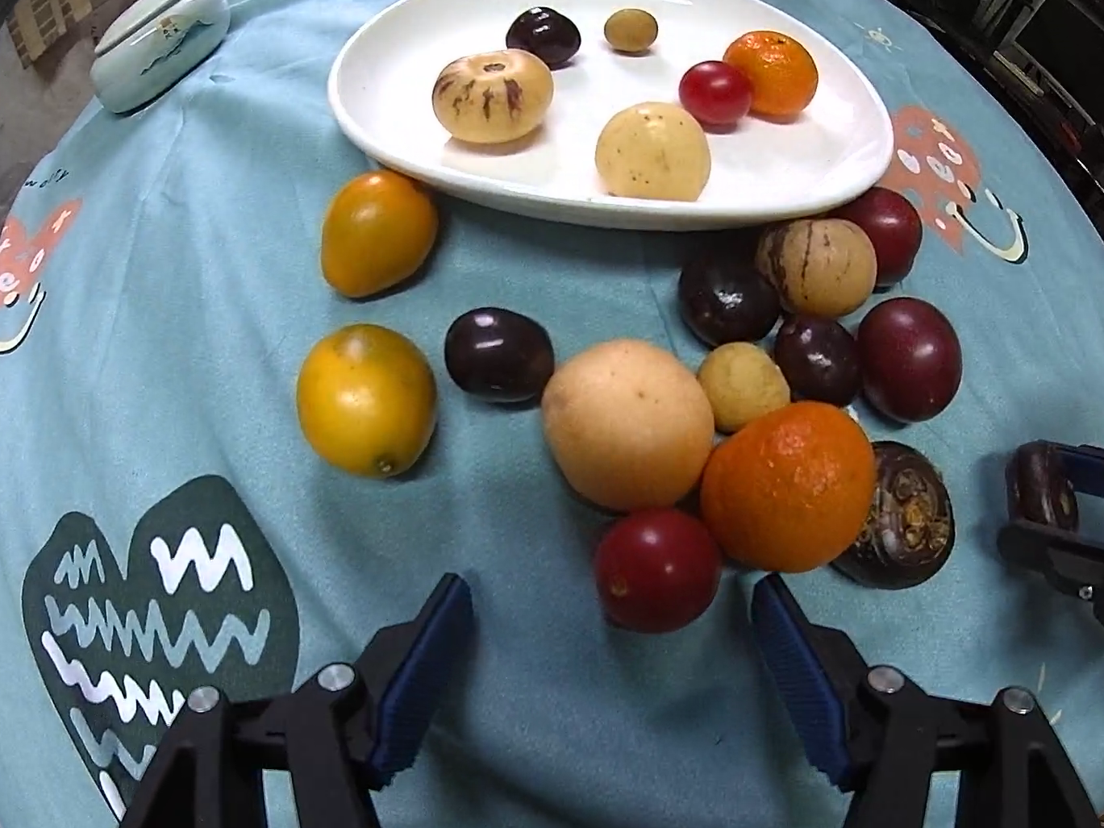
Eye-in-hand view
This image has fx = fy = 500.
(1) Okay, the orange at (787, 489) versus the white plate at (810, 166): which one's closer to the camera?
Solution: In the comparison between the orange at (787, 489) and the white plate at (810, 166), the closer to the camera is the orange.
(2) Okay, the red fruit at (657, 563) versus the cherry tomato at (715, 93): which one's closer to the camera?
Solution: In the comparison between the red fruit at (657, 563) and the cherry tomato at (715, 93), the closer to the camera is the red fruit.
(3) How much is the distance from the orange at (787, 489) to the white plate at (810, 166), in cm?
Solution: The distance separating the orange at (787, 489) and the white plate at (810, 166) is roughly 16.0 centimetres.
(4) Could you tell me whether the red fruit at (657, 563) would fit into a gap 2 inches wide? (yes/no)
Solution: Yes.
